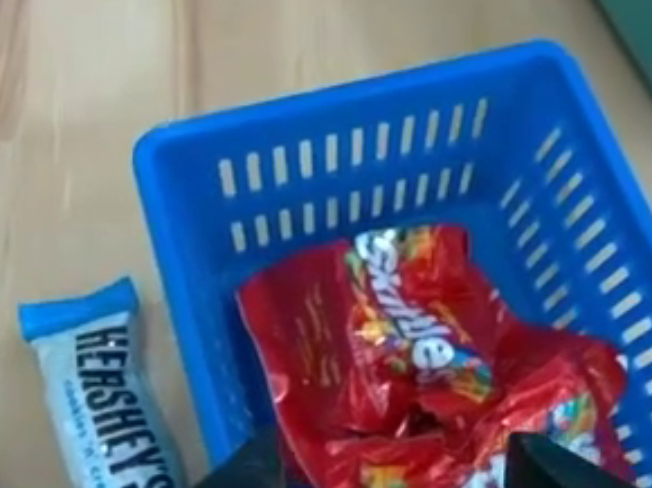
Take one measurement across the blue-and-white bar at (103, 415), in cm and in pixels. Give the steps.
Physical size ~ 2.6 cm
Opposite edges: (56, 428), (156, 401)
Size in the image = sqrt((156 - 56)**2 + (428 - 401)**2) = 104 px
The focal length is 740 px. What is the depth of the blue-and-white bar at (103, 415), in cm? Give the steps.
Distance from the camera = focal length * physical size / size in the image = 740 * 2.6 / 104 = 18.5 cm
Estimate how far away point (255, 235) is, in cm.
21.0
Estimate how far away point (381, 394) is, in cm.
18.2
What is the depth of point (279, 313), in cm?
20.2
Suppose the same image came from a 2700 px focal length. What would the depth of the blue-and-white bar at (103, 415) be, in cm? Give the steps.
Distance from the camera = focal length * physical size / size in the image = 2700 * 2.6 / 104 = 67.5 cm
